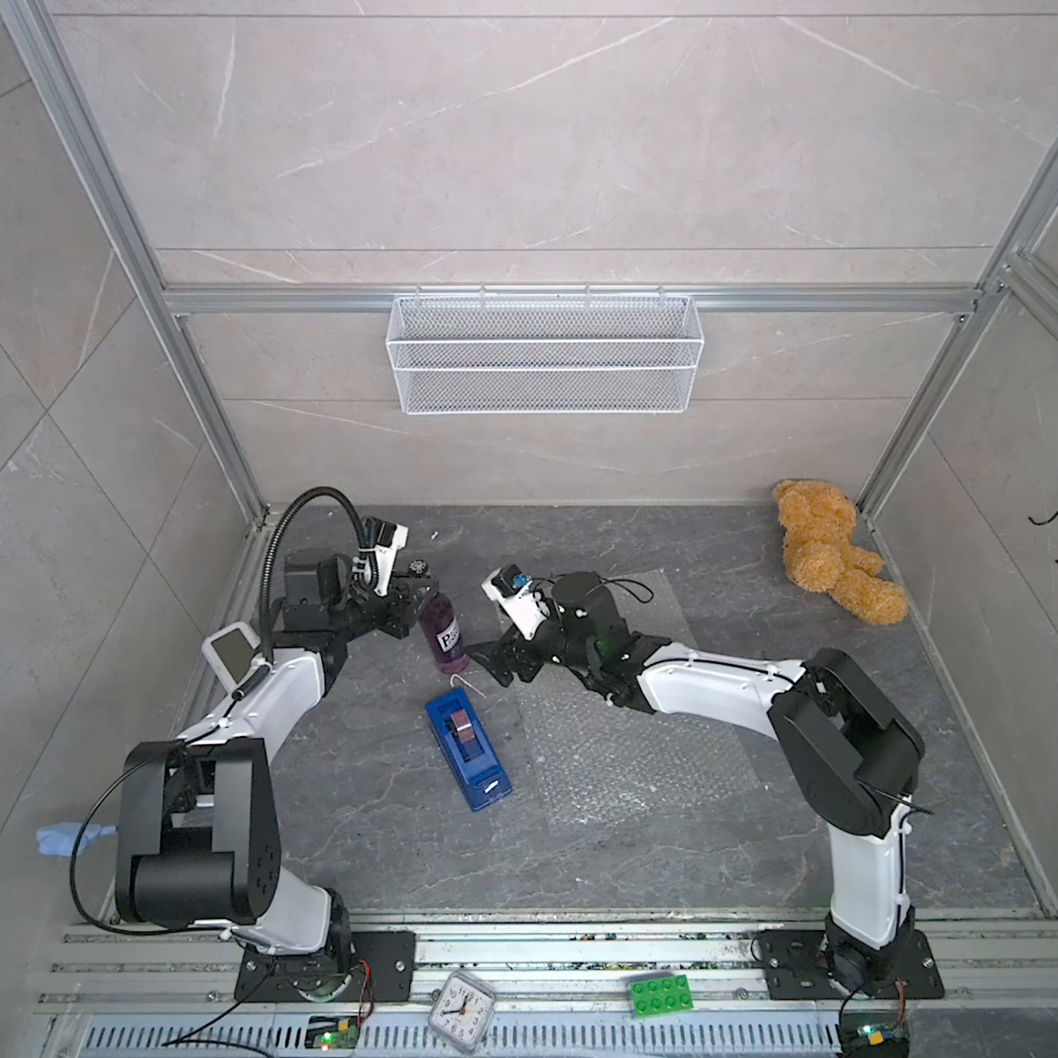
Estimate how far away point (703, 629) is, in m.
1.06
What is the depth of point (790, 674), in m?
0.56
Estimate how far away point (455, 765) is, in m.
0.87
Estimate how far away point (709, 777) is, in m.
0.89
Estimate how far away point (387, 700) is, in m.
0.98
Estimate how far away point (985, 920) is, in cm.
80.7
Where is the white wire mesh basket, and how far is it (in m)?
(633, 372), 1.006 m
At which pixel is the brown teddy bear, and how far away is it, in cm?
(823, 560), 94.9 cm
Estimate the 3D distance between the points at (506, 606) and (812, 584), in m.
0.49
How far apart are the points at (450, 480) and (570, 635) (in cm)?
57.9
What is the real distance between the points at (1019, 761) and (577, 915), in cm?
67.8
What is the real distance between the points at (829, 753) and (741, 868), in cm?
40.2
